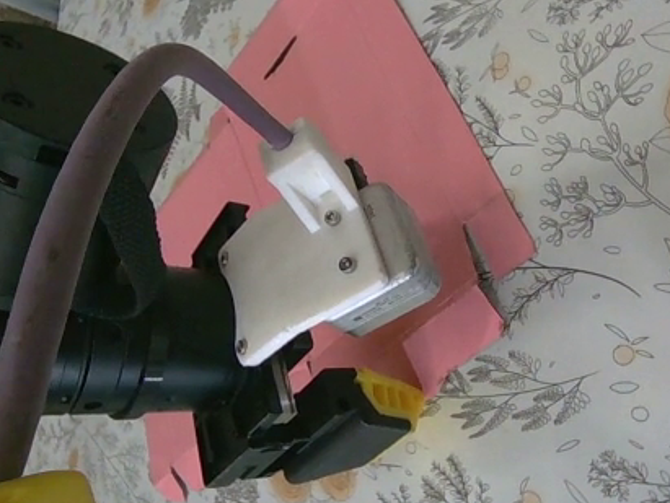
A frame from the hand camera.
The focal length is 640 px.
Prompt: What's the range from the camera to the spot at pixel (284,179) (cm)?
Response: 21.3cm, roughly.

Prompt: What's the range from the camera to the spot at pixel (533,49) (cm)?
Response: 28.9cm, roughly.

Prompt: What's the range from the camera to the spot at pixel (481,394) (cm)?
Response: 28.1cm, roughly.

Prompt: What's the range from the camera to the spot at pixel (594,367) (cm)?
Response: 24.3cm, roughly.

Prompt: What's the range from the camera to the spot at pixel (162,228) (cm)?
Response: 54.4cm, roughly.

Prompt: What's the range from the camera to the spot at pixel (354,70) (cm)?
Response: 38.5cm, roughly.

